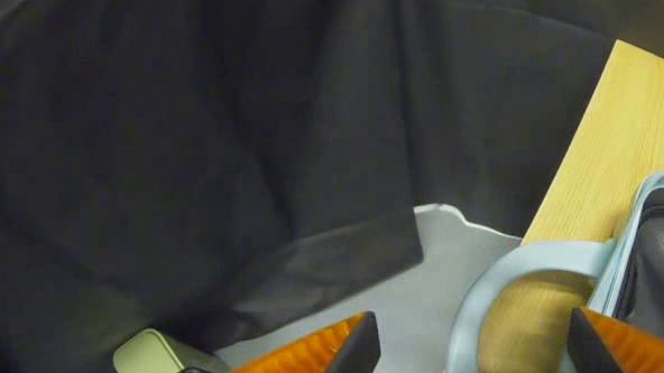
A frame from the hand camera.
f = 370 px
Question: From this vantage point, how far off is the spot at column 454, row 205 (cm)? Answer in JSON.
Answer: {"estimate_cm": 96.4}

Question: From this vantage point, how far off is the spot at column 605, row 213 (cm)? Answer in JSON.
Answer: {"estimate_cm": 20.4}

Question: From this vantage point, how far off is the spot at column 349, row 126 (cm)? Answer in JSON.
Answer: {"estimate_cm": 61.7}

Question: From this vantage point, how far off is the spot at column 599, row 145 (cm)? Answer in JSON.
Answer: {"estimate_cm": 25.1}

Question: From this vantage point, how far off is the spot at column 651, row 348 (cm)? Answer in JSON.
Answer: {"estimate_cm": 6.8}

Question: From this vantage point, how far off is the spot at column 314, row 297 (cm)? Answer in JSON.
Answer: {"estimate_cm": 78.9}

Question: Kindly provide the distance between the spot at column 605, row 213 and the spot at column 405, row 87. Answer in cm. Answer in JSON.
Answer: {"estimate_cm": 50.5}

